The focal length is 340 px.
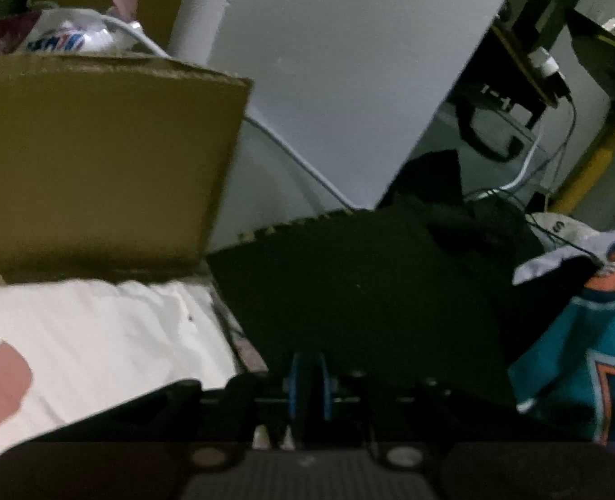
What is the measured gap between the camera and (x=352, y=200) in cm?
36.3

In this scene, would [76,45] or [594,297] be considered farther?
[594,297]

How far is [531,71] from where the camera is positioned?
408mm

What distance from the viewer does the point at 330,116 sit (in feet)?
0.91

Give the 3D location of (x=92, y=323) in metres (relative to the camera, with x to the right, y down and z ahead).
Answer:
(-0.175, 0.056, 0.226)

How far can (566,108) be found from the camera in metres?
1.28

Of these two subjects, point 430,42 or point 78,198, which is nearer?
point 78,198

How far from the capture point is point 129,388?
0.682 feet

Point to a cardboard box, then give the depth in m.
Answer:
[85,165], 0.192 m

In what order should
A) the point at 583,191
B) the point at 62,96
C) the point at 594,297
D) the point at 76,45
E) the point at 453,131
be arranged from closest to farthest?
1. the point at 62,96
2. the point at 76,45
3. the point at 594,297
4. the point at 453,131
5. the point at 583,191

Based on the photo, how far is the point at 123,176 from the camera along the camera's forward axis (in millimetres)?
211

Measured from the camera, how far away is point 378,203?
38.9 centimetres

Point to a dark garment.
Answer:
[356,296]

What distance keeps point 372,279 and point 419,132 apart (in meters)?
0.17

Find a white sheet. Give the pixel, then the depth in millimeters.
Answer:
(99, 332), 224 millimeters

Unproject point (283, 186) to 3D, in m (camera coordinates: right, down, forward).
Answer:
(-0.022, -0.059, 0.305)

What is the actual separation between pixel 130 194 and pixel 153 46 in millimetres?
117

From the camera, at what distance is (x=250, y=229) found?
31.9cm

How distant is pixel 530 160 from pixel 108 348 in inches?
29.81

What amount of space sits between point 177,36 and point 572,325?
0.55 m
